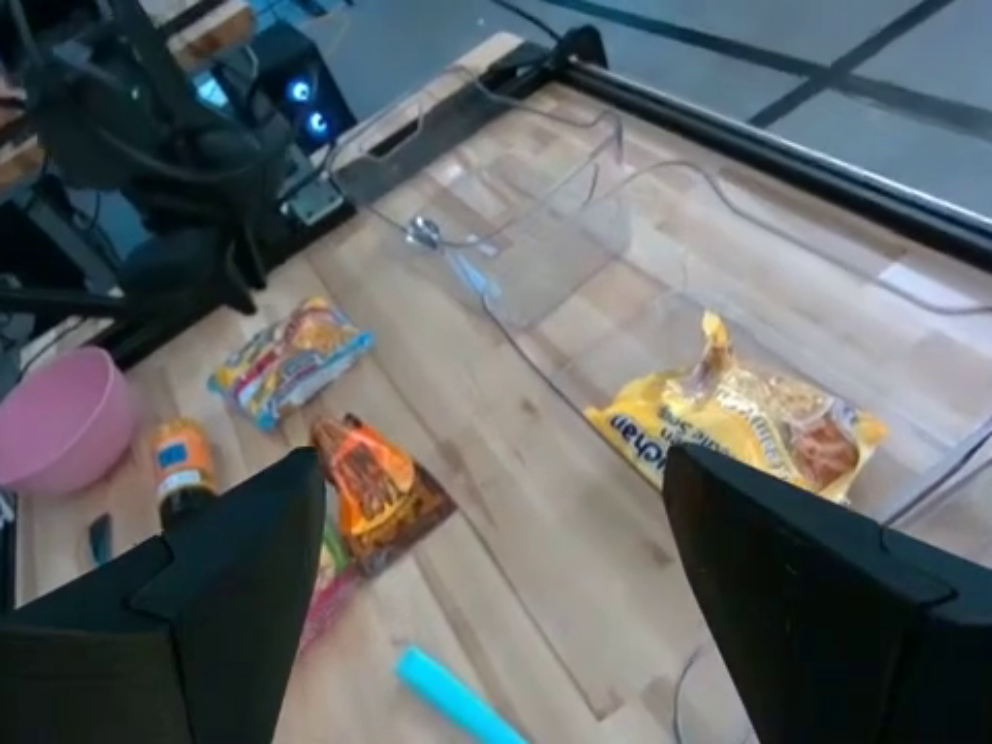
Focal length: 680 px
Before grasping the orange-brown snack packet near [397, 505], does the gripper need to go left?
yes
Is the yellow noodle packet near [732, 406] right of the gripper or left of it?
right
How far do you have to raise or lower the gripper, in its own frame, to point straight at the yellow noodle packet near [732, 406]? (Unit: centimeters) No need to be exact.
down by 10 cm
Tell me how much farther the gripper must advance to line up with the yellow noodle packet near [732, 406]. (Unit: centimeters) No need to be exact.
~25 cm
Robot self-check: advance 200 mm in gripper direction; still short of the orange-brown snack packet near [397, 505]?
yes
